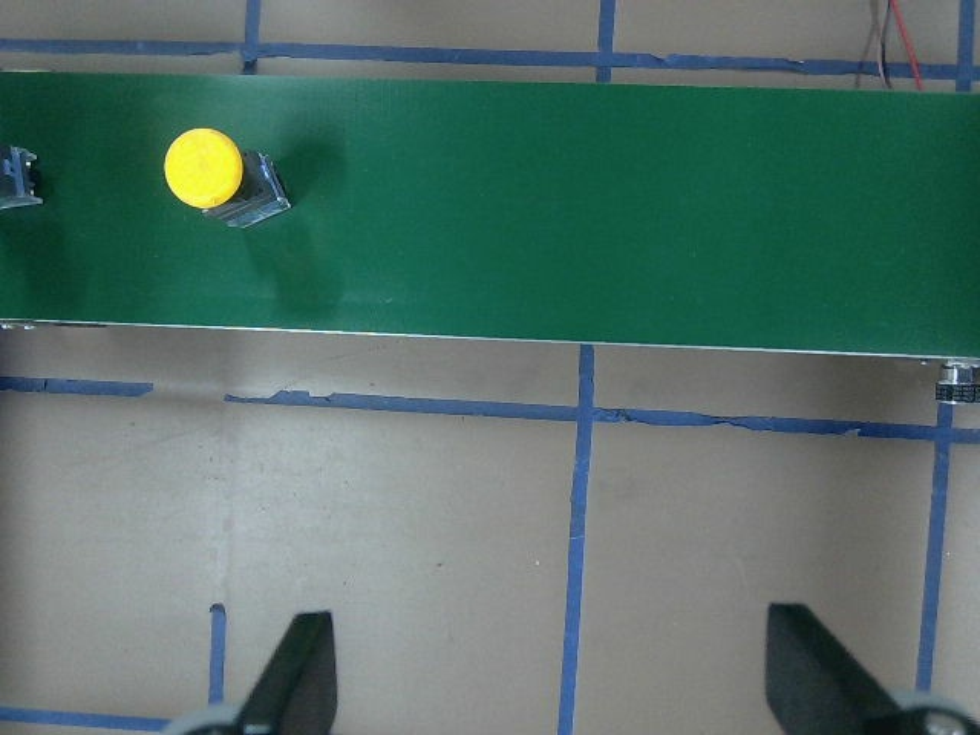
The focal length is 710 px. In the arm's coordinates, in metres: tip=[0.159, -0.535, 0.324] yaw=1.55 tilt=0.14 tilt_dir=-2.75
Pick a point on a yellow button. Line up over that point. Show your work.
Yellow button: at (202, 164)
Where the gripper would land: (541, 472)
Error right in the picture ≈ -0.166 m
Error up in the picture ≈ 0.170 m
Picture right, in the arm's axes = (cos(yaw), sin(yaw)) = (cos(1.55), sin(1.55)) = (0.021, 1.000)
Picture up, in the arm's axes = (-sin(yaw), cos(yaw)) = (-1.000, 0.021)
Move = error right × picture right + error up × picture up = -0.166 × (0.021, 1.000) + 0.170 × (-1.000, 0.021) = (-0.173, -0.162) m
Target = tip + move = (0.159, -0.535) + (-0.173, -0.162) = (-0.014, -0.697) m
Distance to move = √((-0.173)² + (-0.162)²) = 0.237 m
Lined up before moving (within 0.02 m)? 0.237 ≥ 0.02, so no
